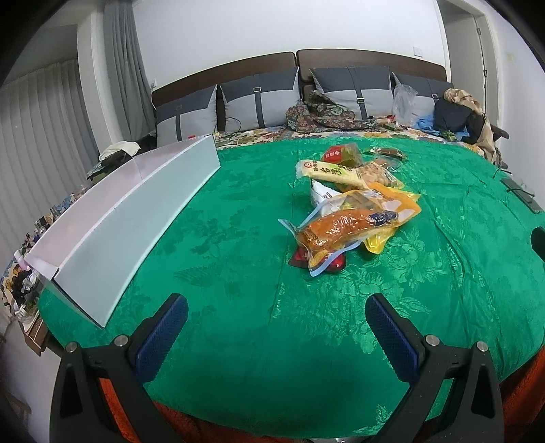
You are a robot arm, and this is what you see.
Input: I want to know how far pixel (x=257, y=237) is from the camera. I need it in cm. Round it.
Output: Depth: 29cm.
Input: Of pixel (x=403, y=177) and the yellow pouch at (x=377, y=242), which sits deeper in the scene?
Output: My answer is pixel (x=403, y=177).
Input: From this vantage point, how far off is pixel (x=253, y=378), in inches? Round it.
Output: I'd estimate 6in.
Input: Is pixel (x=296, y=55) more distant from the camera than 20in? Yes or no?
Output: yes
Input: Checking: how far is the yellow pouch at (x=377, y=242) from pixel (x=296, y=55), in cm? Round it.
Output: Approximately 159cm.
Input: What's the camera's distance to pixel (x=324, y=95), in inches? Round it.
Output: Depth: 45in.
